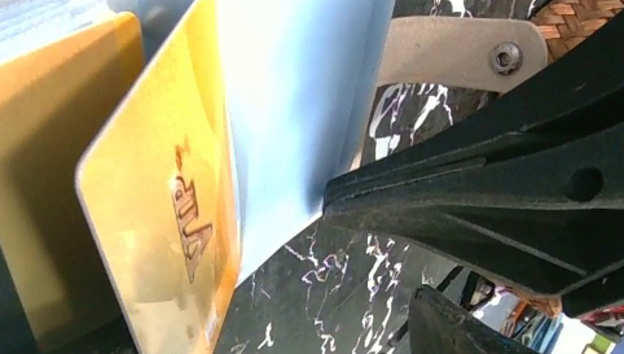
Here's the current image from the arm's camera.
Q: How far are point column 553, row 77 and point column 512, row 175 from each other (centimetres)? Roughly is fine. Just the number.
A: 3
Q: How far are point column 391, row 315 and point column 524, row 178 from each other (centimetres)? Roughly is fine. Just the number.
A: 23
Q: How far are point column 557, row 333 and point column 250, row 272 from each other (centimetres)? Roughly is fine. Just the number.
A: 89
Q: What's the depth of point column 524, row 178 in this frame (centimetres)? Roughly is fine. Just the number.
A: 14
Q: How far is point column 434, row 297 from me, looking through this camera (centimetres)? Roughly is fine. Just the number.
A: 13
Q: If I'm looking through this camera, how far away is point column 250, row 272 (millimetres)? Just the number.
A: 169
